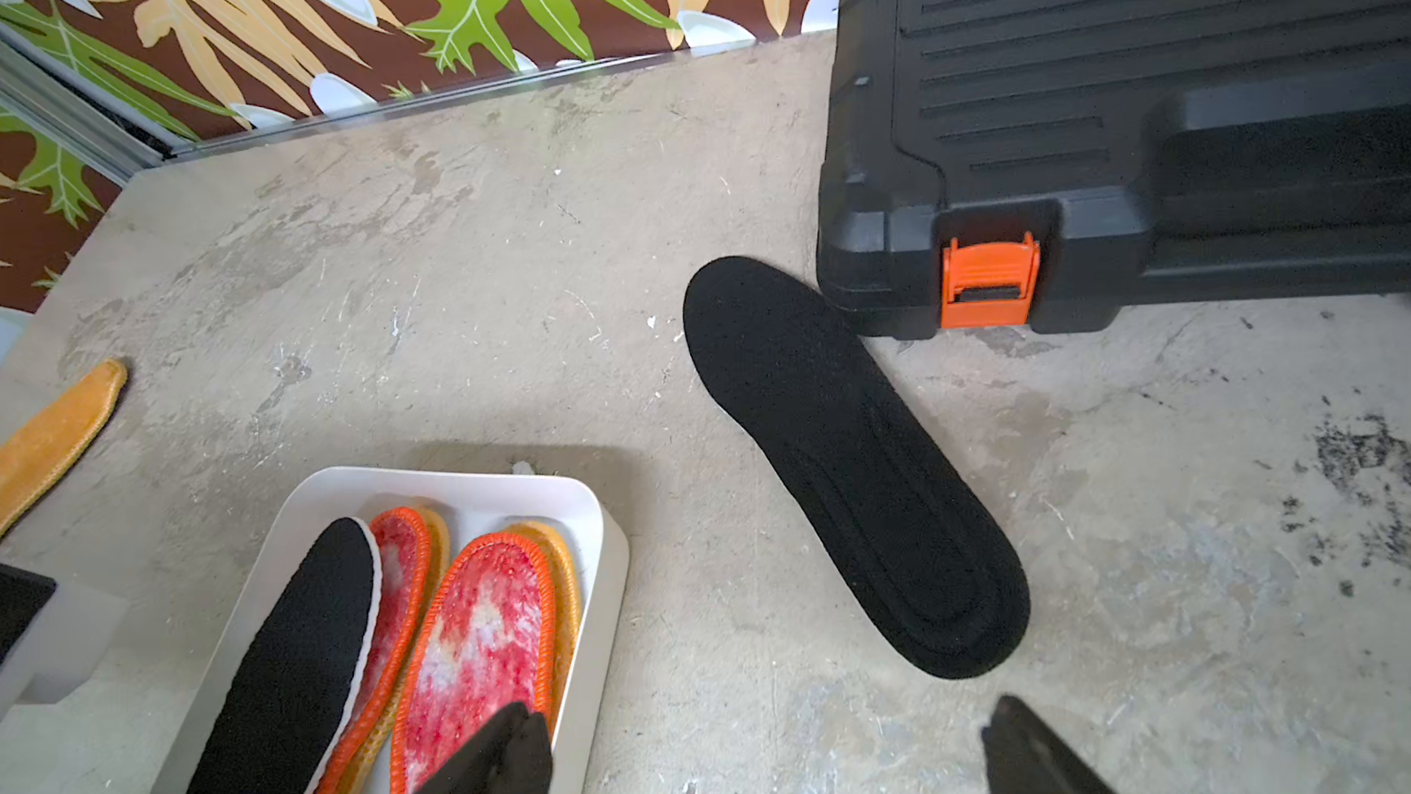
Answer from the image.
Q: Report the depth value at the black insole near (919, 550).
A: Looks like 23.4 centimetres.
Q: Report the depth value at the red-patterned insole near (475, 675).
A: Looks like 24.3 centimetres.
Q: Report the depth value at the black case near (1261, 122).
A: Looks like 20.2 centimetres.
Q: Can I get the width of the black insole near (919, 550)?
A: Roughly 6.6 centimetres.
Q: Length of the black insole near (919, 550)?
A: I'd put the black insole near (919, 550) at 23.7 centimetres.
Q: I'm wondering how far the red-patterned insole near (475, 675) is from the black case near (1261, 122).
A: About 37.7 centimetres apart.
